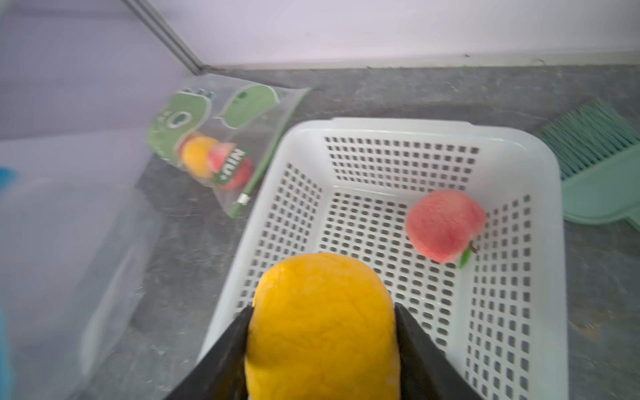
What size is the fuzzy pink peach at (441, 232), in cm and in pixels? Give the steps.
Real span ≈ 7.2 cm
Endpoints: (432, 260), (456, 190)
Span in the image = √((456 - 432)² + (260 - 190)²) = 74 px
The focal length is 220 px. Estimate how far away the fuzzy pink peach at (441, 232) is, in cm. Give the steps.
Distance = focal length · real span / span in the image = 220 · 7.2 / 74 = 21.4 cm
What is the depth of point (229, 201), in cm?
35.1
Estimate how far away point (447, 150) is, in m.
0.226
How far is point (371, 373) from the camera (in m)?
0.071
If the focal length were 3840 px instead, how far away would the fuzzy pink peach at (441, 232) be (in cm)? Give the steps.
Distance = focal length · real span / span in the image = 3840 · 7.2 / 74 = 373.6 cm
